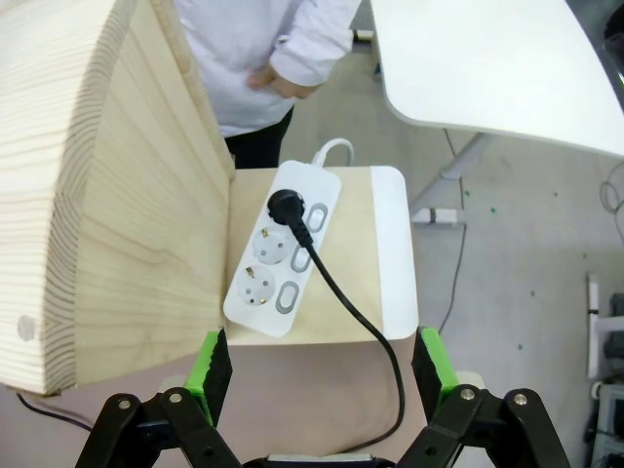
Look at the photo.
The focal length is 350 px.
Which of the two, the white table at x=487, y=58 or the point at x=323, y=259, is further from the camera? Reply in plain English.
The white table at x=487, y=58 is the farther one.
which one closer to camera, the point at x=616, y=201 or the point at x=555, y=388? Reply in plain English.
The point at x=555, y=388, by the look of it.
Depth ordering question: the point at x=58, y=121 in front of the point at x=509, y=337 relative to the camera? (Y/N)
Y
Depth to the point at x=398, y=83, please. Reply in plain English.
About 51.7 cm from the camera.
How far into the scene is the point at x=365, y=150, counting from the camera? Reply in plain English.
About 148.0 cm from the camera.
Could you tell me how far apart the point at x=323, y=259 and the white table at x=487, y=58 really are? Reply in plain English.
Close to 51.5 cm.
